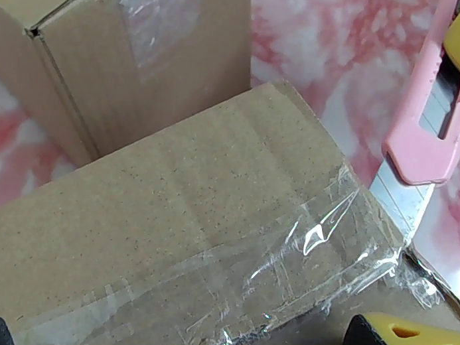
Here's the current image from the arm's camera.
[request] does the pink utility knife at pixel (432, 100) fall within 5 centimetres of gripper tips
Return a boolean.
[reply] False
